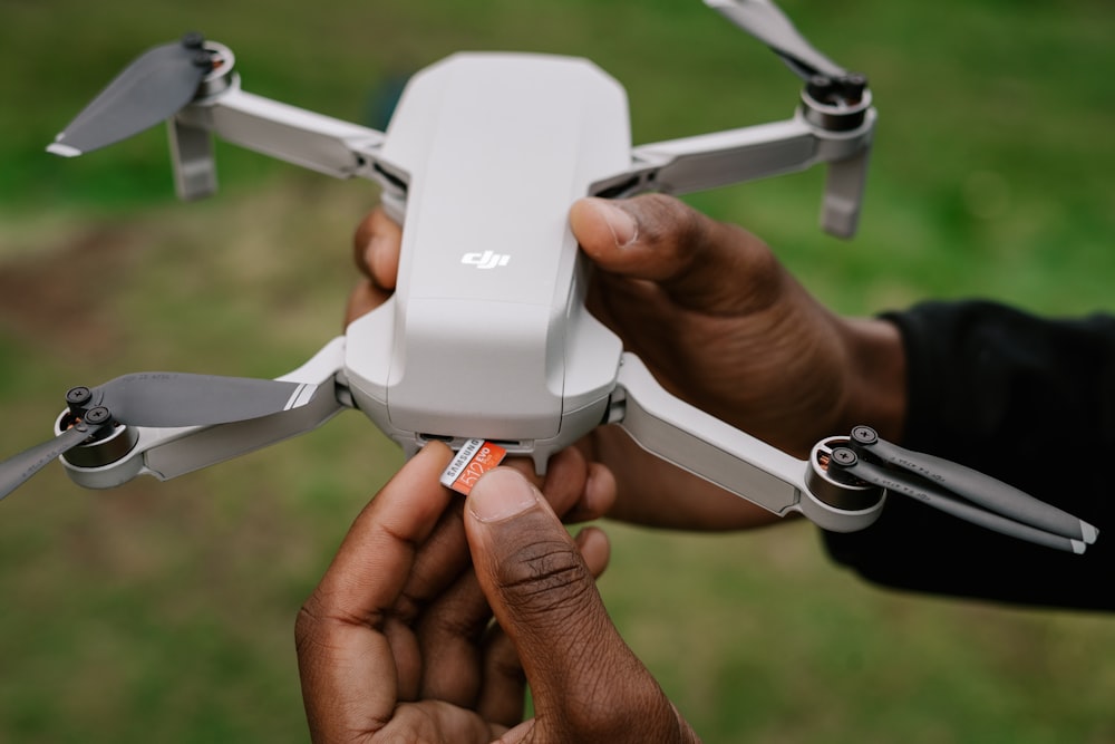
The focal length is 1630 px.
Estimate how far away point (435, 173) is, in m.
0.377
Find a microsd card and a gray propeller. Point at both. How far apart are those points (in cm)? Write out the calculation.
Microsd card: pixel (472, 464), depth ~ 36.2 cm
Gray propeller: pixel (966, 486), depth ~ 33.3 cm
Gap in the image plane ~ 10.3 cm
Depth gap = 36.2 - 33.3 = 2.9 cm
Total distance = sqrt(gap in the image plane**2 + depth gap**2) = sqrt(10.3**2 + 2.9**2) = 10.7 cm
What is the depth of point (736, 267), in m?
0.434
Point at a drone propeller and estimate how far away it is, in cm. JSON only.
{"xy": [973, 486], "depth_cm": 33.3}
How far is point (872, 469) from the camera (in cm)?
33.8
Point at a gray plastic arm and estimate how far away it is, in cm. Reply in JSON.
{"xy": [225, 436], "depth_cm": 36.1}
